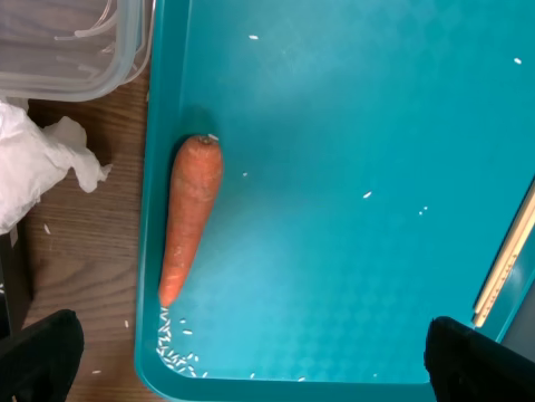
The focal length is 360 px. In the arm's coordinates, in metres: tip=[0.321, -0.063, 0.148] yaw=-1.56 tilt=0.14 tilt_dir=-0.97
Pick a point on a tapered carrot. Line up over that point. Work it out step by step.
Tapered carrot: pixel (198, 168)
Spot straight below the gripper: (226, 167)
Gap right in the picture ≈ -0.017 m
Gap up in the picture ≈ 0.007 m
Picture right, in the arm's axes = (cos(yaw), sin(yaw)) = (cos(-1.56), sin(-1.56)) = (0.011, -1.000)
Picture up, in the arm's axes = (-sin(yaw), cos(yaw)) = (1.000, 0.011)
Move = gap right × picture right + gap up × picture up = -0.017 × (0.011, -1.000) + 0.007 × (1.000, 0.011) = (0.007, 0.017) m
Goal = tip + move = (0.321, -0.063) + (0.007, 0.017) = (0.328, -0.046) m
Length of the move = √(0.007² + 0.017²) = 0.018 m
Lined up before the move (within 0.02 m)? 0.018 < 0.02, so yes
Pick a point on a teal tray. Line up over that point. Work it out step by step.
Teal tray: pixel (381, 105)
Spot straight below the gripper: (226, 167)
Gap right in the picture ≈ 0.099 m
Gap up in the picture ≈ 0.039 m
Picture right, in the arm's axes = (cos(yaw), sin(yaw)) = (cos(-1.56), sin(-1.56)) = (0.011, -1.000)
Picture up, in the arm's axes = (-sin(yaw), cos(yaw)) = (1.000, 0.011)
Move = gap right × picture right + gap up × picture up = 0.099 × (0.011, -1.000) + 0.039 × (1.000, 0.011) = (0.040, -0.099) m
Goal = tip + move = (0.321, -0.063) + (0.040, -0.099) = (0.361, -0.162) m
Length of the move = √(0.040² + (-0.099)²) = 0.107 m
Lined up before the move (within 0.02 m)? 0.107 ≥ 0.02, so no
